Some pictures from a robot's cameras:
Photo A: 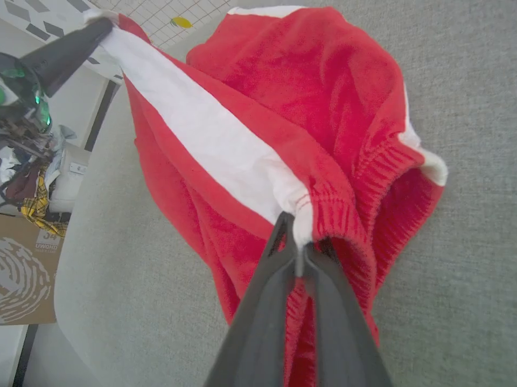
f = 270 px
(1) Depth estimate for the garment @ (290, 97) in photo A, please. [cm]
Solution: 17.4 centimetres
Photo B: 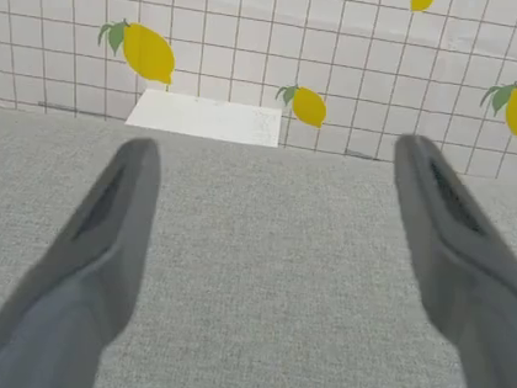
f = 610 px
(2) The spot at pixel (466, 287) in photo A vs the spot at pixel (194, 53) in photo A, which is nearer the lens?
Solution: the spot at pixel (466, 287) in photo A
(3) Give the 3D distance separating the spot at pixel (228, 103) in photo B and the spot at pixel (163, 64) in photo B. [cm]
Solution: 11.7 centimetres
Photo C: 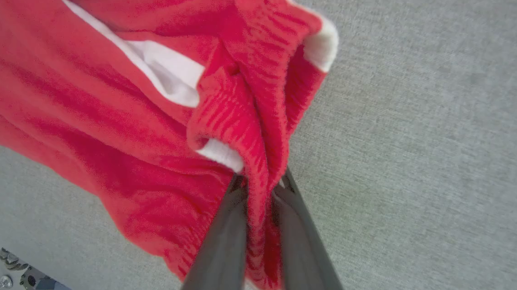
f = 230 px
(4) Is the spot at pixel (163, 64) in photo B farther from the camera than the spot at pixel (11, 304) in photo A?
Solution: no
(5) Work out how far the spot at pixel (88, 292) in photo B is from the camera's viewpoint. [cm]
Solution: 8.1 centimetres
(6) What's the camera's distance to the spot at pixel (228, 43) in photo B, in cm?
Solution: 87.0 centimetres
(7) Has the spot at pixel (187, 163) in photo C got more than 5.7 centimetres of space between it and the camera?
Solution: yes
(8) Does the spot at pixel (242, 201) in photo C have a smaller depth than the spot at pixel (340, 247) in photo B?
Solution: yes
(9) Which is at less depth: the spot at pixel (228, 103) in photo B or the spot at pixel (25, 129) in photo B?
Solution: the spot at pixel (25, 129) in photo B
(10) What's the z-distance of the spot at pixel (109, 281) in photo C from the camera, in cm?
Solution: 16.5 centimetres
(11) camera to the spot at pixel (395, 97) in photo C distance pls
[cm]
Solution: 11.4 centimetres
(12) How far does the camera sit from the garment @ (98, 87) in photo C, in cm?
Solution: 12.9 centimetres
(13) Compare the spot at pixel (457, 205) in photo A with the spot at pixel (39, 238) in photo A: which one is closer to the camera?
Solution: the spot at pixel (457, 205) in photo A
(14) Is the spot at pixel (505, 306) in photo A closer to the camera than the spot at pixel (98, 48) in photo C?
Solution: yes
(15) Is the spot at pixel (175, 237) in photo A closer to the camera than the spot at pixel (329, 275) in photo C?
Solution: no
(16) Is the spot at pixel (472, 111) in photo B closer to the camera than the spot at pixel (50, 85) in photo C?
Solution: no
